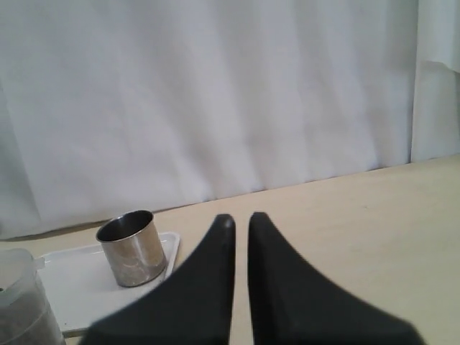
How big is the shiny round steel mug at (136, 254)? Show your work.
Actual span ≈ 10.9 cm
Edge pixels: (120, 216), (148, 281)
Span in the image = √((148 − 120)² + (281 − 216)²) = 71 px
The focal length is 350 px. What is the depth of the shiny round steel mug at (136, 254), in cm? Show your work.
Depth = focal length × actual span / span in the image = 350 × 10.9 / 71 = 53.7 cm
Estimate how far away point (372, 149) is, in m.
0.73
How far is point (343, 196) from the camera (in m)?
0.65
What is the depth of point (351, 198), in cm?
64.0
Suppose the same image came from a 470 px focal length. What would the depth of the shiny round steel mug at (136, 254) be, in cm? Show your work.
Depth = focal length × actual span / span in the image = 470 × 10.9 / 71 = 72.2 cm
